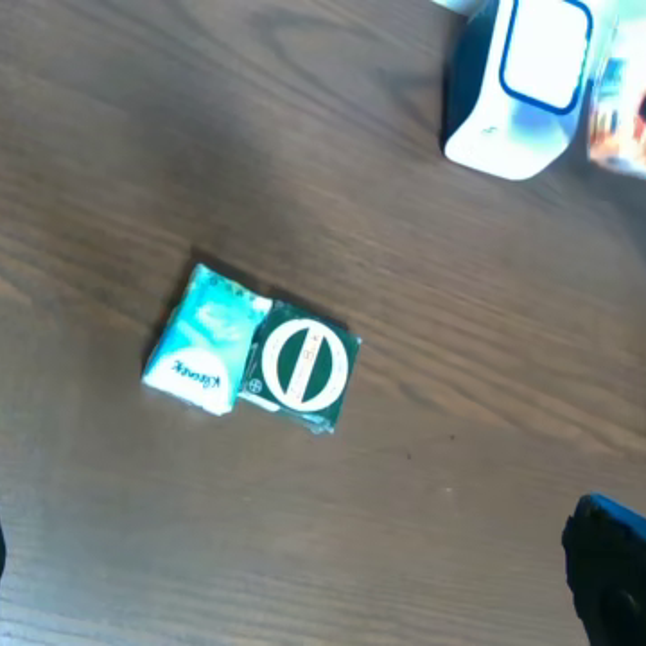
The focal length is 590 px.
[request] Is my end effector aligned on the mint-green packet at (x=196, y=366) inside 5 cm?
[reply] No.
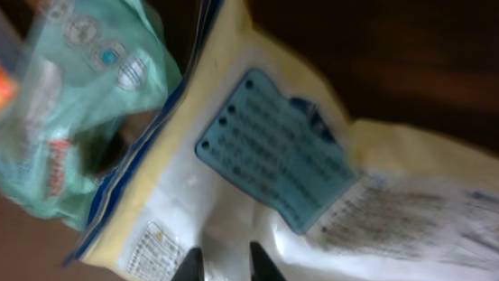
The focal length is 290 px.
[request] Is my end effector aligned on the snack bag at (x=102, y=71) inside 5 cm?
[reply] No.
